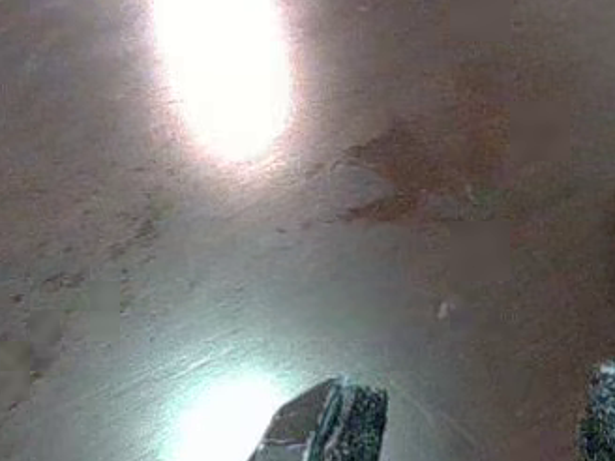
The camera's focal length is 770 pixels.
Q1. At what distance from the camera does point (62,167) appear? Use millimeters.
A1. 196 mm

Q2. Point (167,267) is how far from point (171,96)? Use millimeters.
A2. 62 mm

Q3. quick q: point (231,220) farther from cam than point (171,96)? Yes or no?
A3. No

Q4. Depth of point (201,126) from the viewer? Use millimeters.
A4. 204 mm

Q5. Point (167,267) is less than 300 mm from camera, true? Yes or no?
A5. Yes

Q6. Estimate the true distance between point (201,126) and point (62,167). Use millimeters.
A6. 35 mm

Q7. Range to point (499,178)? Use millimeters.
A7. 183 mm

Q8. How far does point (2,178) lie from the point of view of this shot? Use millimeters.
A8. 195 mm

